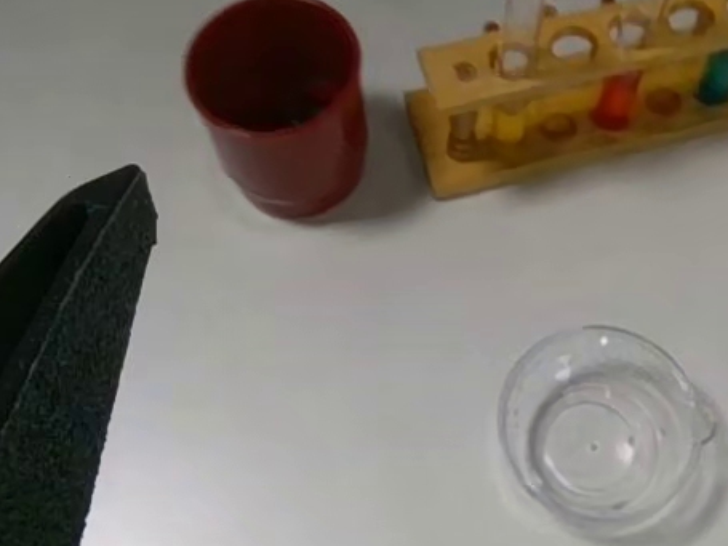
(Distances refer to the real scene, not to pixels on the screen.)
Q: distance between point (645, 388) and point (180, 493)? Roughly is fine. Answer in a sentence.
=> Point (645, 388) and point (180, 493) are 0.22 m apart.
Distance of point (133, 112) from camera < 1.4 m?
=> Yep.
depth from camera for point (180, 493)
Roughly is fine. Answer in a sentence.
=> From where the picture was taken, point (180, 493) is about 0.50 m away.
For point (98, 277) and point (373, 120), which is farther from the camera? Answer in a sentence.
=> Between point (98, 277) and point (373, 120), the more distant from the lens is point (373, 120).
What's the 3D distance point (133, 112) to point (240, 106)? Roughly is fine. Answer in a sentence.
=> The direct distance between point (133, 112) and point (240, 106) works out to 0.09 m.
